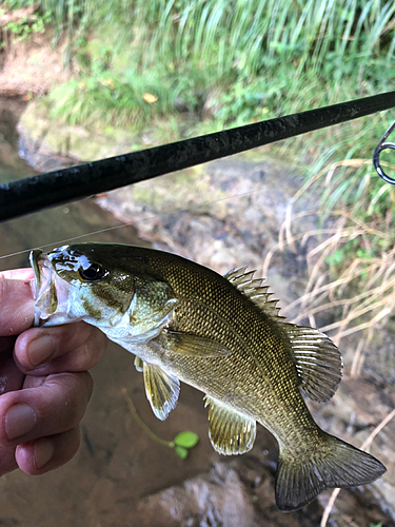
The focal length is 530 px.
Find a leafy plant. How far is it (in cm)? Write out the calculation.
Pixel: (178, 440)
Edges: (122, 393), (190, 449)
Apparent size = sqrt((190 - 122)**2 + (449 - 393)**2) = 88 px
Physical size ~ 7.0 cm
Distance = focal length * physical size / apparent size = 530 * 7.0 / 88 = 42.2 cm
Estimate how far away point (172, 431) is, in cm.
42.4
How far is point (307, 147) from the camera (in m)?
0.555
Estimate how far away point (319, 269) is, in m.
0.471
